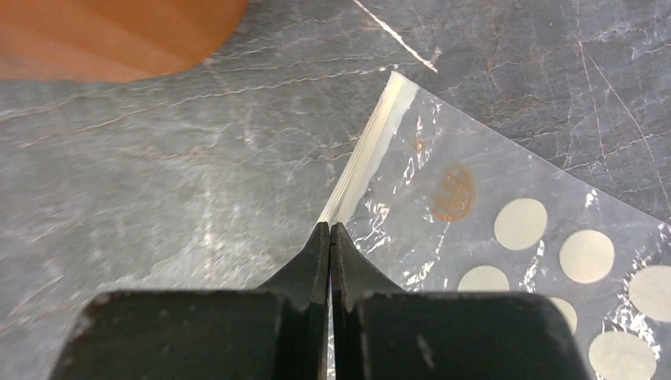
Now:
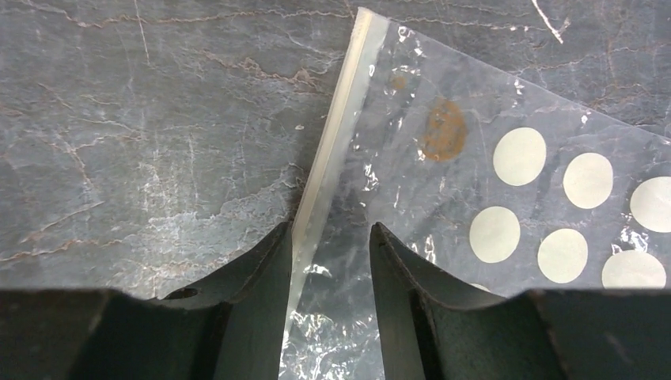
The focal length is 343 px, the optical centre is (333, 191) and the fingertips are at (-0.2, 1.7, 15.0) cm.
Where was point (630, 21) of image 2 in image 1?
[507, 36]
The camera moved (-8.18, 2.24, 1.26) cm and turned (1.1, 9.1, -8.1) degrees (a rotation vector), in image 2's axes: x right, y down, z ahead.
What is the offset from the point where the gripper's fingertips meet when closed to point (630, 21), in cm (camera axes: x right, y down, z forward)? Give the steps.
Same point in image 1: (507, 36)
Lens distortion: small
Corrected for the turn = (507, 36) rotated by (-1.1, -9.1, 8.1) degrees = (460, 74)
Parallax in x = 460 − 630 = -170 px
Pixels from centre = 460 − 333 = 127 px
Depth = (focal length × move right − pixels from centre × move ahead) ÷ parallax = (343 × (-8.18) − 127 × 1.26) ÷ (-170) = (-2805.74 − 160.02) ÷ (-170) = -2965.76 ÷ (-170) = 17.4 cm
Right of the camera = (x − centre x) × depth ÷ focal length = (630 − 333) × 17.4 ÷ 343 = 15.1 cm
Down from the camera = (y − centre y) × depth ÷ focal length = (21 − 191) × 17.4 ÷ 343 = -8.6 cm
Offset = (right, down, depth) − fingertips = (15.1, -8.6, 17.4) − (-0.2, 1.7, 15.0) = (15.3, -10.3, 2.4) cm
Between the fingers? no
